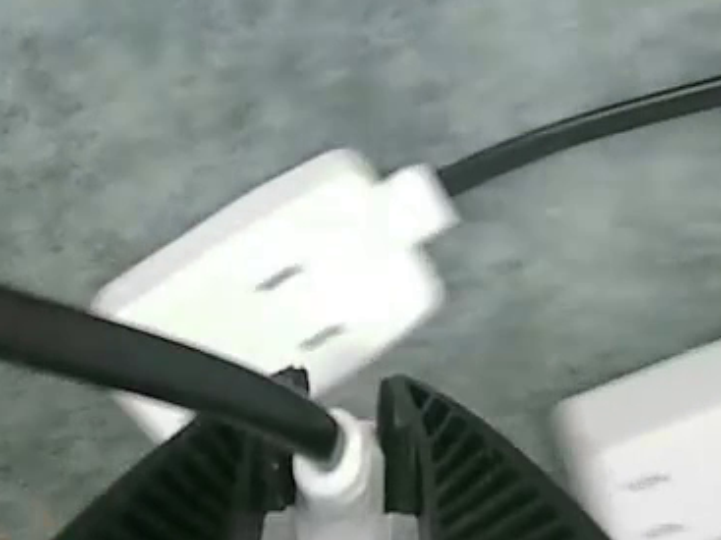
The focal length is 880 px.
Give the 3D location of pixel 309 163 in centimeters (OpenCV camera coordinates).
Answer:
(-0.8, -1.7, 14.0)

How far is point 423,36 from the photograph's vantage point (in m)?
0.133

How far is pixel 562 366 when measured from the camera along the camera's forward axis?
0.158m

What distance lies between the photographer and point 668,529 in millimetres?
151

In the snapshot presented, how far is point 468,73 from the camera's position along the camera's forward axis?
0.136 metres

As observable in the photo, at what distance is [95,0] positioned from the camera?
0.428ft

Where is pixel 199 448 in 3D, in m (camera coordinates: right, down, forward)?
(-0.020, 0.022, 0.112)

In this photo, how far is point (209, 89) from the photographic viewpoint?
0.136 meters

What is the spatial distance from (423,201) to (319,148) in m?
0.019

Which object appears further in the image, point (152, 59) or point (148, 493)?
point (152, 59)

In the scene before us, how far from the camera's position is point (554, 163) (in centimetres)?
14.2

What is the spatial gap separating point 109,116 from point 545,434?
9.5 centimetres

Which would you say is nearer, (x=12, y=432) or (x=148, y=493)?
(x=148, y=493)

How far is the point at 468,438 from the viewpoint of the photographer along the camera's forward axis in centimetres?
11.8

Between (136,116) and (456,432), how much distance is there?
0.068 metres

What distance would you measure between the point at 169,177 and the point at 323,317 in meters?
0.034

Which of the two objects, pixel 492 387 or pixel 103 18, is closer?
pixel 103 18

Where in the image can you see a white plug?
(338,533)
